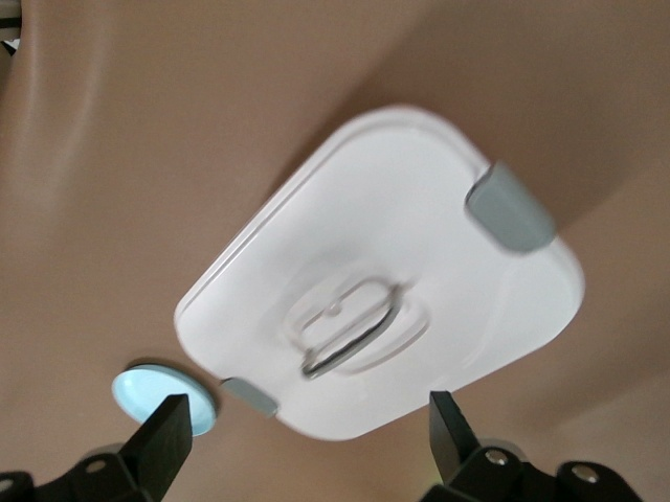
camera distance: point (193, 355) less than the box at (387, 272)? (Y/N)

N

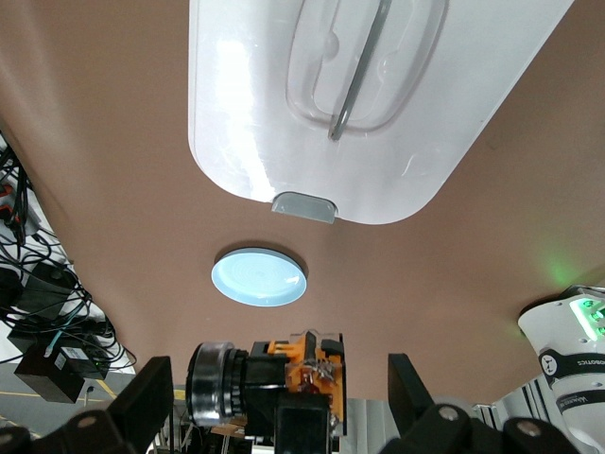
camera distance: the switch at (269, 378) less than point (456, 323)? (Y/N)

Y

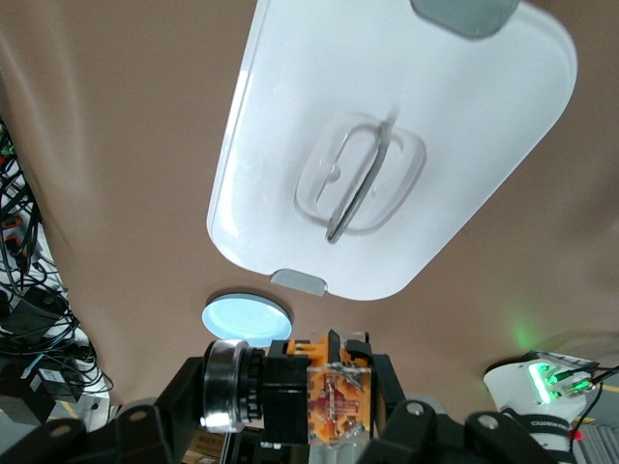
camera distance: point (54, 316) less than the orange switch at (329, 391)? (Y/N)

N

